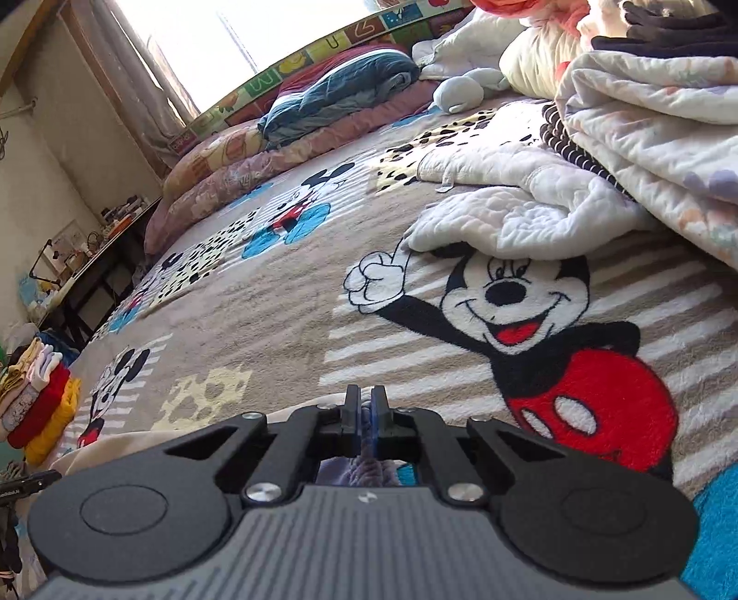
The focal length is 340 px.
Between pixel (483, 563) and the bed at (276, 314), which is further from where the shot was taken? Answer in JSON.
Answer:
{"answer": "bed at (276, 314)"}
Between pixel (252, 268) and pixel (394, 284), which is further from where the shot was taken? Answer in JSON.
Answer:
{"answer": "pixel (252, 268)"}
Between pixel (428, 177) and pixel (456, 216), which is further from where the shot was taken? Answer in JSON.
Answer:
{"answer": "pixel (428, 177)"}
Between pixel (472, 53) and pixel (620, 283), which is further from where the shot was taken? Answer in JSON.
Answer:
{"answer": "pixel (472, 53)"}
